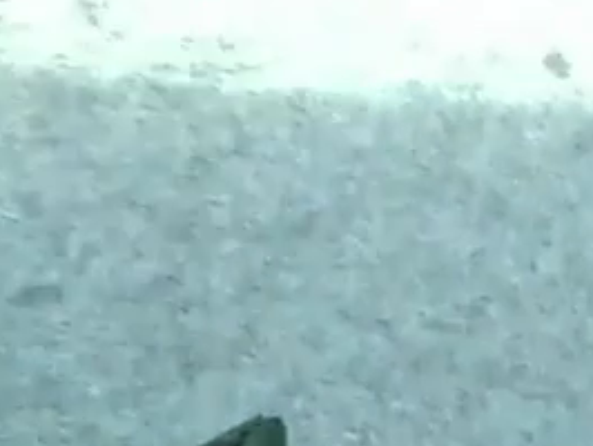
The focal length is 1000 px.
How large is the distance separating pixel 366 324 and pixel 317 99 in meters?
0.06

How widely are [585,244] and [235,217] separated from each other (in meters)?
0.09

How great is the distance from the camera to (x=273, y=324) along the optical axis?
0.24 meters

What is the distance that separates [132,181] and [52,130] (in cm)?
2.2

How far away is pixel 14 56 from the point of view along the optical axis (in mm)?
239

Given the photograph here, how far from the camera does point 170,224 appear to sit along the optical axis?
9.37 inches

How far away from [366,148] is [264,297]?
0.05m

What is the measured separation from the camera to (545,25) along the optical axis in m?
0.27

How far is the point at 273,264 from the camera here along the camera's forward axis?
24.1 cm

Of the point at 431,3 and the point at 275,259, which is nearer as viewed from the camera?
the point at 275,259

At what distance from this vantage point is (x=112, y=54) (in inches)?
9.62

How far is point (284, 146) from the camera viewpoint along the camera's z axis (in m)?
0.25

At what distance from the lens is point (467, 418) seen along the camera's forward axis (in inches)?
9.61

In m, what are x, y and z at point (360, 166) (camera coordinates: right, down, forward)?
(0.016, -0.014, 0.250)

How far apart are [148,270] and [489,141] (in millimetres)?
94

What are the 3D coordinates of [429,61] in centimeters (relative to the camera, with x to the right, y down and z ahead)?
(3.5, -4.2, 26.1)

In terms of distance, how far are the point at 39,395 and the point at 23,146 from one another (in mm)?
57

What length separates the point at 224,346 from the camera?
235 millimetres

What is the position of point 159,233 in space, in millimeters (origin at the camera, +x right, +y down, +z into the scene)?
(-32, 2, 237)

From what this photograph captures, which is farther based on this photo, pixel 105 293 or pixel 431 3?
pixel 431 3

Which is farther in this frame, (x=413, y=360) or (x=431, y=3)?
(x=431, y=3)
